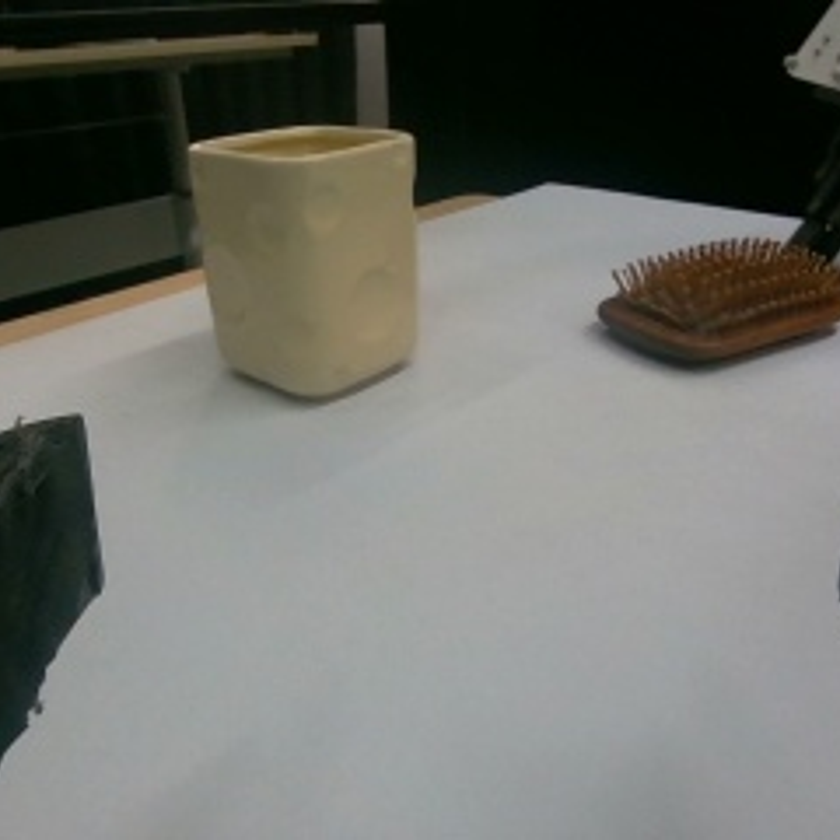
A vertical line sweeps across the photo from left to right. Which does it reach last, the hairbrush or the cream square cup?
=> the hairbrush
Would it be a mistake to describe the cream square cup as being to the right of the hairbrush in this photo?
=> yes
